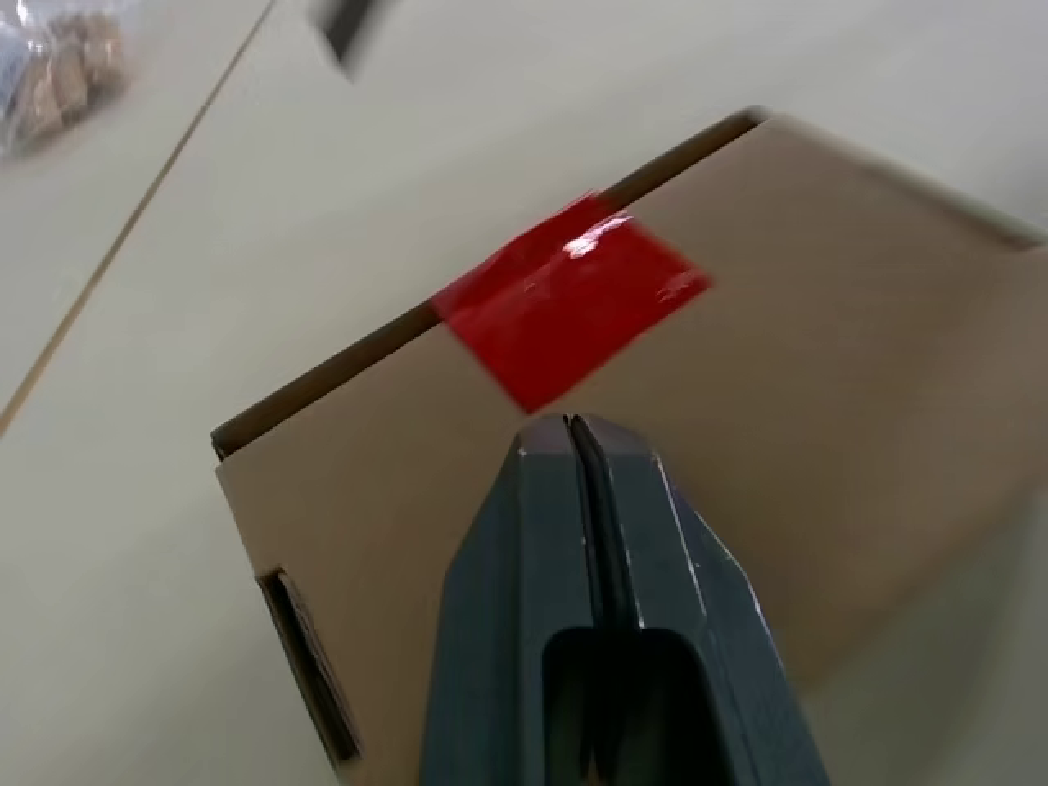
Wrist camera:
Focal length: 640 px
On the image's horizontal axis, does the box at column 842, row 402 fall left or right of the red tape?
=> right
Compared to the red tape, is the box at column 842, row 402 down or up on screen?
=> down
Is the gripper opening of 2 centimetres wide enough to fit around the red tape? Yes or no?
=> no
